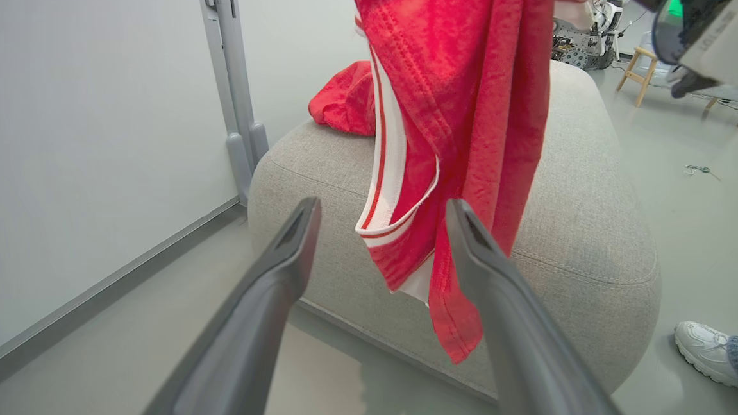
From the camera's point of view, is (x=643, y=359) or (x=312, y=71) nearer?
(x=643, y=359)

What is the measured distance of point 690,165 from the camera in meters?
1.373

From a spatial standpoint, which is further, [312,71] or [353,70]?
[312,71]

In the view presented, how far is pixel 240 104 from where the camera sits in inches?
26.93

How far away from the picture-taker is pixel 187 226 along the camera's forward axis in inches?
26.63

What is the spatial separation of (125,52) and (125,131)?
0.123m

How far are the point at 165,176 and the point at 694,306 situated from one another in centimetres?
121.5

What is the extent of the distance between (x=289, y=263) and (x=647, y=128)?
2.400 meters

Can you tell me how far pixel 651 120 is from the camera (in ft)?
6.152

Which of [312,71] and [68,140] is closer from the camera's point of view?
[68,140]

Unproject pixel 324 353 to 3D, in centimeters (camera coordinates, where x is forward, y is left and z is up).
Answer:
(55.8, 7.8, -25.5)

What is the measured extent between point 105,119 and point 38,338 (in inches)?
16.16

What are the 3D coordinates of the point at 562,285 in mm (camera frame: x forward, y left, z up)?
(317, -198, -80)

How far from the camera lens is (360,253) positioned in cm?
39.1

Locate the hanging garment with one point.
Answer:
(463, 99)

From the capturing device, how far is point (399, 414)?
0.494 meters

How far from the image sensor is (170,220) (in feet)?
2.079

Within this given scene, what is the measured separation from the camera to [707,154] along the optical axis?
4.913ft

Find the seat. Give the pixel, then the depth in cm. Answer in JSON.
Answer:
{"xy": [592, 226], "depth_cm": 33.6}
